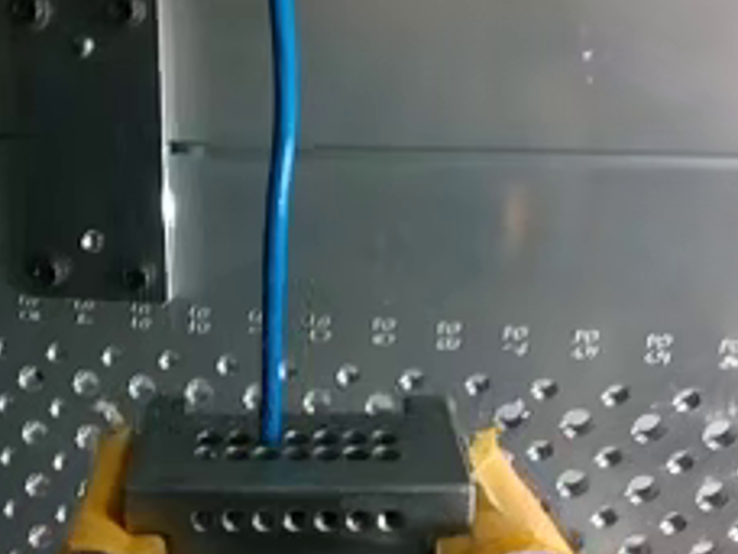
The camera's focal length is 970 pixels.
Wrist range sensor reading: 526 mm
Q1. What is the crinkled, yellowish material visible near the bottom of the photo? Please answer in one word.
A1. Tape

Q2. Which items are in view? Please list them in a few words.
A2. Perforated dark block, blue cable or rod, yellowish tape, dark plate, perforated metal surface

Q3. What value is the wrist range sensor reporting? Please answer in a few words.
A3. 526 mm

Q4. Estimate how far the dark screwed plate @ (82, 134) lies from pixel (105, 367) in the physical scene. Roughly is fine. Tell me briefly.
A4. Close to 8 centimeters.

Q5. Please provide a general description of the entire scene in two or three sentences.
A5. A dark block with rows of round holes rests on a grey metal surface that is covered in holes and marked with small white characters, with yellowish tape on either side of the block. A long, slender blue cable or rod extends from the top of the image down to the block. A dark plate with screws or holes is visible at the upper left, beside smooth grey metal.

